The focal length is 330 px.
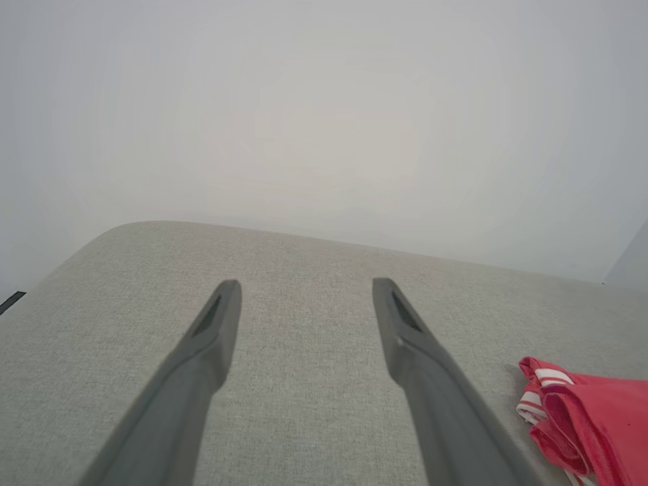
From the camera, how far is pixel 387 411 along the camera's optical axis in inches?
10.12

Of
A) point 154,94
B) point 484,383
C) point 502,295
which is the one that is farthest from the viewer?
point 154,94

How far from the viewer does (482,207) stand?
2.198 feet

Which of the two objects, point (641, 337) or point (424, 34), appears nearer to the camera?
point (641, 337)

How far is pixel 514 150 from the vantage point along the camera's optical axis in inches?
24.26

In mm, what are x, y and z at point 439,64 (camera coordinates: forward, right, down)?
(530, 186, -289)

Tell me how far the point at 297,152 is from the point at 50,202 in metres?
0.508

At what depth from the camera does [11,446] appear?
7.67 inches

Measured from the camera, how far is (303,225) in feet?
2.179

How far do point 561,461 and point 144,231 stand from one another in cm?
49.3

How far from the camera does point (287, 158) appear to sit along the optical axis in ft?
1.968

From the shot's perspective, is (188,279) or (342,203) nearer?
(188,279)

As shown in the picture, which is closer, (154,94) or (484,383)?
(484,383)

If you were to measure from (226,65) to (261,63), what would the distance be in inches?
2.25

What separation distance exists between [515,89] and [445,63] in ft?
0.443

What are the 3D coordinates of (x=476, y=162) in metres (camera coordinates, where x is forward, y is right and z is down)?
(0.622, 0.284, -0.151)

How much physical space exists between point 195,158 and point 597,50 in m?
0.705

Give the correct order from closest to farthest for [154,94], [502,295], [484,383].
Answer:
[484,383] < [502,295] < [154,94]

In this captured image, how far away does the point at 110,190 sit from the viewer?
2.043ft

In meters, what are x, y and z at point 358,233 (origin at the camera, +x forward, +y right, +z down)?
(0.679, 0.069, -0.020)

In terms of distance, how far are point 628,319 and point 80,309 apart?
0.600 metres

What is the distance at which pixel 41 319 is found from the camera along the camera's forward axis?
11.36 inches

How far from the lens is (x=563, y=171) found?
0.642 m
